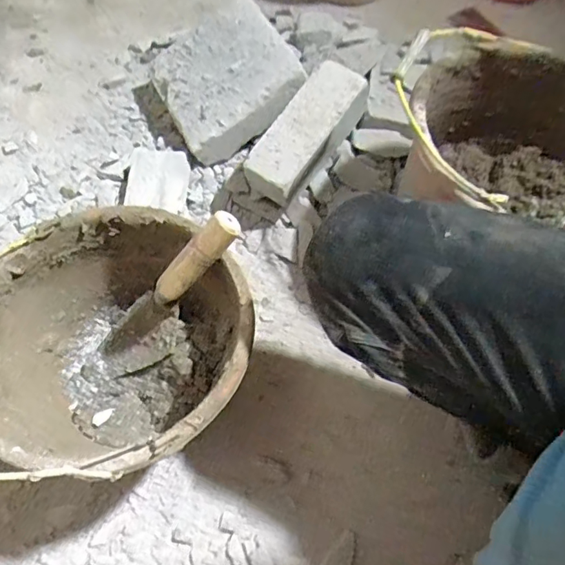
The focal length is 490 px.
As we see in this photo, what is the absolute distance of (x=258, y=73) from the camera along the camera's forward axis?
712mm

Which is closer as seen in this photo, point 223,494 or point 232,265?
point 232,265

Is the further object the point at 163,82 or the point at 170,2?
the point at 170,2

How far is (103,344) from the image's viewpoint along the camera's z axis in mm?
631

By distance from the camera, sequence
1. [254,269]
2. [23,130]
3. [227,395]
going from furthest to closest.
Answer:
[23,130]
[254,269]
[227,395]

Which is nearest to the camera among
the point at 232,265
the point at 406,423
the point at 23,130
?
the point at 232,265

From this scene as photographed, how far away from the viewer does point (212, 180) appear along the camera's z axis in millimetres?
763

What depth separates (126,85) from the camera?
871mm

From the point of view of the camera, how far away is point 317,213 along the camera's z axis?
728mm

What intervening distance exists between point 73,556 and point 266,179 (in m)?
0.503

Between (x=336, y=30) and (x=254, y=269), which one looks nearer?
(x=254, y=269)

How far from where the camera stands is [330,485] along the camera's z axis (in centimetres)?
61.0

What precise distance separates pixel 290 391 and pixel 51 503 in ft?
1.028

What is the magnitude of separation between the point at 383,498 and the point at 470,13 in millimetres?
1051

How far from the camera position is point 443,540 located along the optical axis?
0.587 meters

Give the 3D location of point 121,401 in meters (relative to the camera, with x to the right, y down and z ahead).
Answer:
(-0.199, 0.147, 0.605)

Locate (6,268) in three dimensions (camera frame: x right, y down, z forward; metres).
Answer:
(-0.277, -0.014, 0.488)

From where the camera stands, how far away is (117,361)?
0.614 metres

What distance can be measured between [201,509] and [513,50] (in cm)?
66.9

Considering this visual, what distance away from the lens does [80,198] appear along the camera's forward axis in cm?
74.7

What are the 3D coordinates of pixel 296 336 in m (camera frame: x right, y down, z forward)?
(0.019, 0.074, 0.681)

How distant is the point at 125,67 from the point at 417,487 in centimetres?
83.3

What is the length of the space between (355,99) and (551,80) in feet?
0.798
